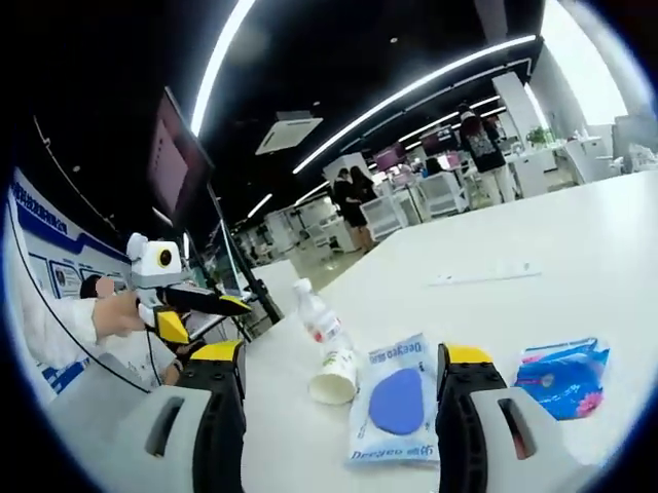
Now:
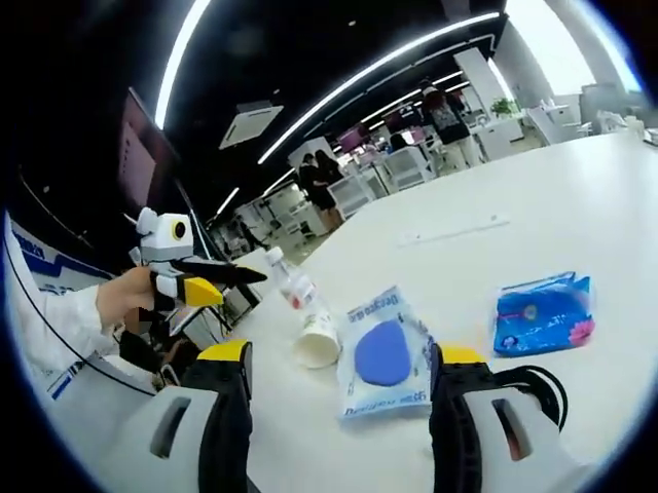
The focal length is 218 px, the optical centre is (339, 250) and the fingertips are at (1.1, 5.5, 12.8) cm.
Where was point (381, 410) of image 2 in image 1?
[388, 459]
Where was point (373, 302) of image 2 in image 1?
[396, 346]
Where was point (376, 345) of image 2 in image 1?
[394, 392]
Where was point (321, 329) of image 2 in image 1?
[341, 369]
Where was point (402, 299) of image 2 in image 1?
[425, 347]
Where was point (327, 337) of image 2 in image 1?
[346, 379]
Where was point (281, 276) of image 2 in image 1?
[306, 308]
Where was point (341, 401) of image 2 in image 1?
[350, 442]
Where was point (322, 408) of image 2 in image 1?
[330, 446]
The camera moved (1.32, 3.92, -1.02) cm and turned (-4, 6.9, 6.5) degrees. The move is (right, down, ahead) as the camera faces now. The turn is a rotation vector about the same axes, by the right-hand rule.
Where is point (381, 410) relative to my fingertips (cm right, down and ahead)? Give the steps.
Match in image 1: (388, 459)
Lens distortion: too large to triangulate
Depth by eye ≈ 19.2 cm
Right of the camera ≈ 4.7 cm
Down from the camera ≈ 17.9 cm
Offset = (right, down, depth) − fingertips = (4.7, 17.9, 19.2) − (1.1, 5.5, 12.8) = (3.6, 12.4, 6.4) cm
Between the fingers? no
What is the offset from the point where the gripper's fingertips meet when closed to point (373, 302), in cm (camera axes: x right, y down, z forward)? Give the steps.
Match in image 1: (396, 346)
Lens distortion: too large to triangulate
Depth by eye ≈ 35.2 cm
Right of the camera ≈ 5.6 cm
Down from the camera ≈ 8.7 cm
Offset = (right, down, depth) − fingertips = (5.6, 8.7, 35.2) − (1.1, 5.5, 12.8) = (4.5, 3.2, 22.4) cm
Between the fingers? no
